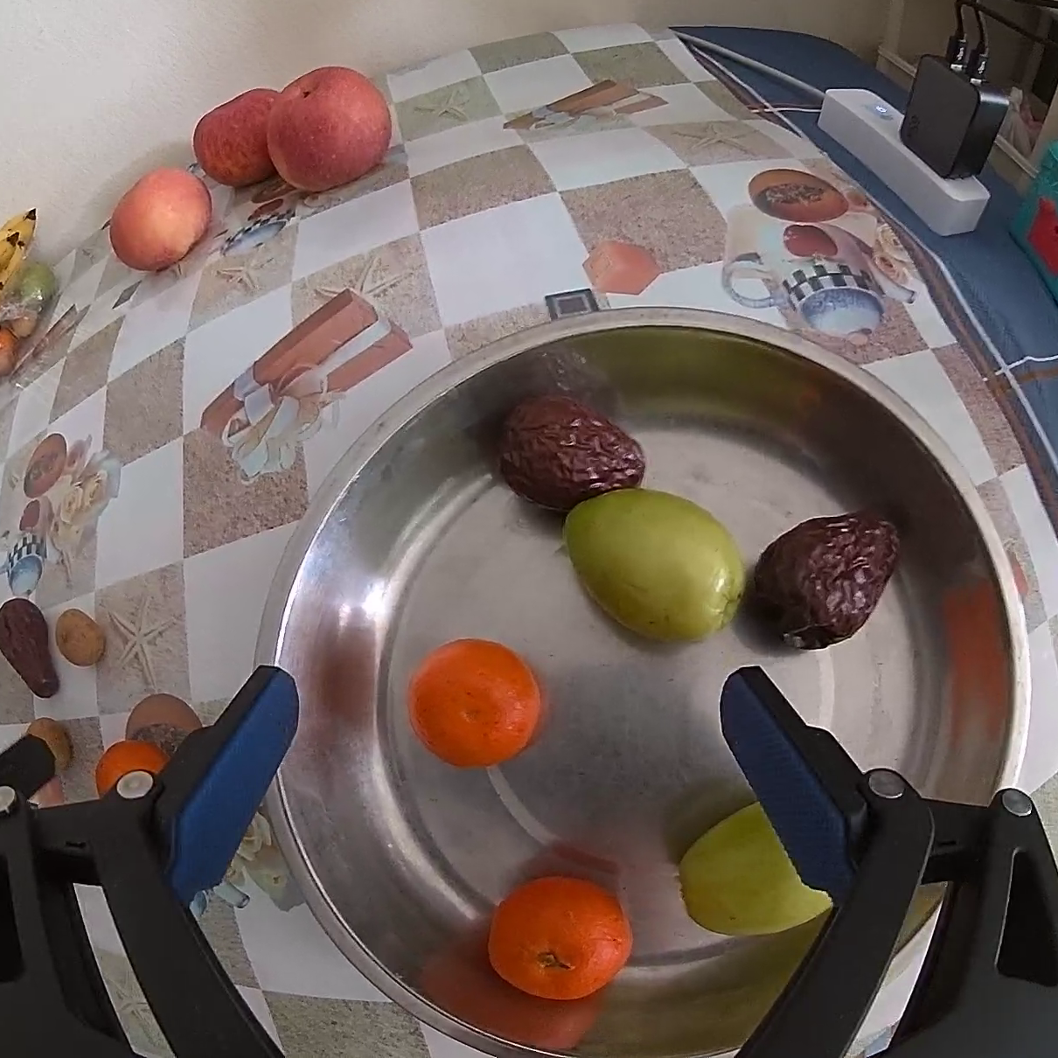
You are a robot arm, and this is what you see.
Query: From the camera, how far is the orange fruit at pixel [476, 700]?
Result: Roughly 13.4 centimetres.
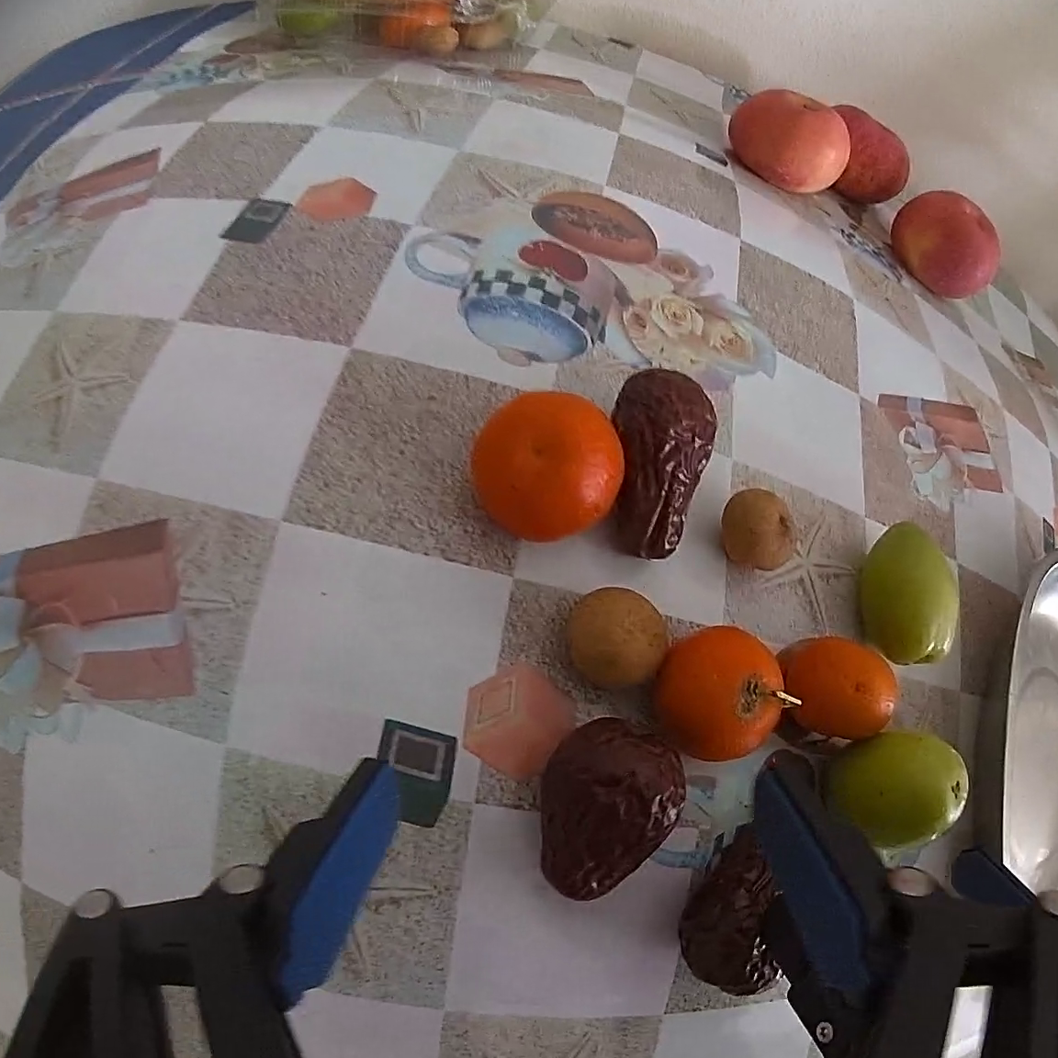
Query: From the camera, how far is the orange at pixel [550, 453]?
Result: Roughly 13.2 centimetres.
